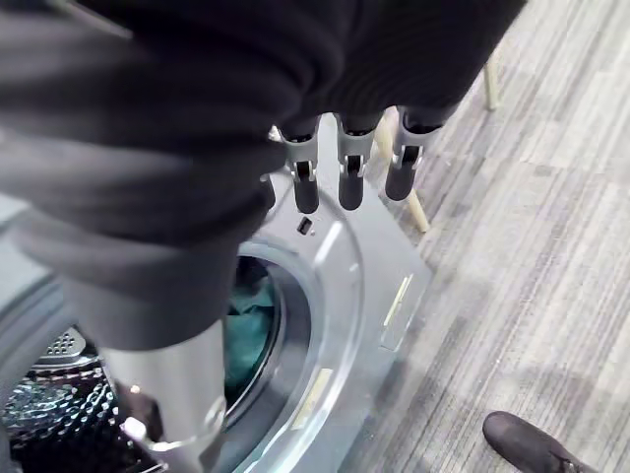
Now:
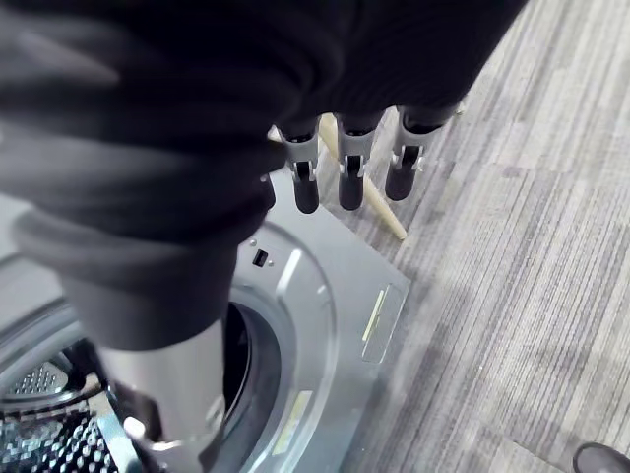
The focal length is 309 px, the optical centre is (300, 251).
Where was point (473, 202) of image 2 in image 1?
[501, 198]
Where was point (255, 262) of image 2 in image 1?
[299, 229]
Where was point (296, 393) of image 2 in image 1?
[319, 369]
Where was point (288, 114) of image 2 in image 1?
on the gripper
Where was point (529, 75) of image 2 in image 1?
[566, 75]
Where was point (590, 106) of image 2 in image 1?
[626, 111]
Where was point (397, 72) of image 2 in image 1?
on the gripper
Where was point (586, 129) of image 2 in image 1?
[621, 133]
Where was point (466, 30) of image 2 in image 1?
on the gripper
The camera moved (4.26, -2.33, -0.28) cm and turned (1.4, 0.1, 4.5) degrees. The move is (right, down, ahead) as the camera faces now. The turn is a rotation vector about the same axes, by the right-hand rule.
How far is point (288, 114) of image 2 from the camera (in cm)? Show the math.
Same point in image 1: it moves with the camera, so can't triangulate
Depth by eye ≈ 6.0 cm
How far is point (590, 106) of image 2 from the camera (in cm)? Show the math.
Same point in image 1: (626, 111)
Lens distortion: too large to triangulate
Depth by eye ≈ 60.2 cm
